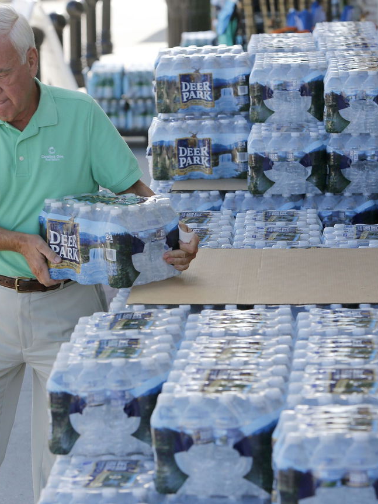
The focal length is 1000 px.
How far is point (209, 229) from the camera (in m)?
4.746
